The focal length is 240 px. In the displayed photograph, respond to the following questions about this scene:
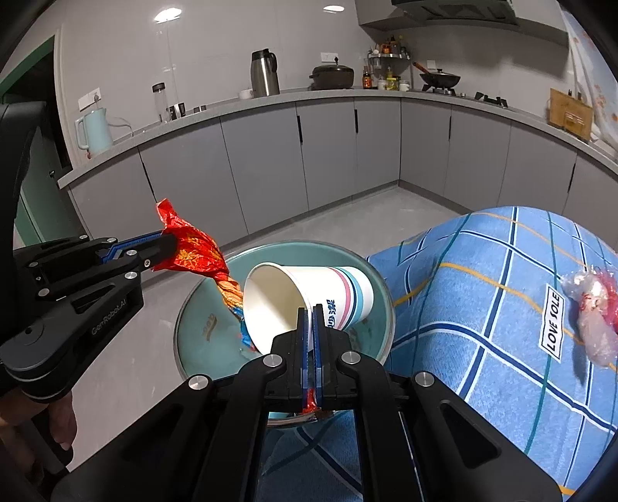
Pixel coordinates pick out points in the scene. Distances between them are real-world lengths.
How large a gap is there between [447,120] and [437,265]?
145.0cm

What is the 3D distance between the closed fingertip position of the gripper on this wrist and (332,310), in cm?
2.1

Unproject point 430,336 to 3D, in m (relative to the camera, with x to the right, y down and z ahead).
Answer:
(0.103, 0.069, 0.170)

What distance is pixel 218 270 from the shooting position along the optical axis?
0.611 feet

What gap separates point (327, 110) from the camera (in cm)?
115.3

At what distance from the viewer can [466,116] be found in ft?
3.283

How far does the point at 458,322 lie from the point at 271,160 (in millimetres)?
1170

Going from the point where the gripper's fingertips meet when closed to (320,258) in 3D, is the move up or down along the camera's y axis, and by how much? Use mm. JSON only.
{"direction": "up", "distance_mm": 30}

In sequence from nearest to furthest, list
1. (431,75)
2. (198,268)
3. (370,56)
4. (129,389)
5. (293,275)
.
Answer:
1. (293,275)
2. (198,268)
3. (129,389)
4. (431,75)
5. (370,56)

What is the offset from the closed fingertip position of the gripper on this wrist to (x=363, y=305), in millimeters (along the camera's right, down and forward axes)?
(44, 4, 49)

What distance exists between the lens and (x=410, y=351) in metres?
0.196

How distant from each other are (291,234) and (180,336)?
122.8 centimetres

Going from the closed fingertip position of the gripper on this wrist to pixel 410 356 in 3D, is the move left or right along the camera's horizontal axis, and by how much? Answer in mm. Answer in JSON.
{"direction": "right", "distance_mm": 95}

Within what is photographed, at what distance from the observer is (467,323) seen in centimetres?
15.5

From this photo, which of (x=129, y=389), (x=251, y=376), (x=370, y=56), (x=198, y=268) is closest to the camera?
(x=251, y=376)

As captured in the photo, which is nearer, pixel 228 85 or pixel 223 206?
pixel 223 206

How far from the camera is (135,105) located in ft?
3.271

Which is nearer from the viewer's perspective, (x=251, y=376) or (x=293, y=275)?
(x=251, y=376)

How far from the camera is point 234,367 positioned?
0.288 metres

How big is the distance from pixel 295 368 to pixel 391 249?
41.9 centimetres

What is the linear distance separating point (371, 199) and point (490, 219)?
1449mm

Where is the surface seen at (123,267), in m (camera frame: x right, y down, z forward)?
(-0.098, 0.008, 0.101)

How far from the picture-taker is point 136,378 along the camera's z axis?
0.722 m

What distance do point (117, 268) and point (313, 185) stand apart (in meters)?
1.356

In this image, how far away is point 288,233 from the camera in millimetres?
1427

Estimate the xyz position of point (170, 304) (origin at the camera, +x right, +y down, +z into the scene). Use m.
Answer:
(-0.688, 0.262, 1.054)

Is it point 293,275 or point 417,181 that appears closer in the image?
point 293,275
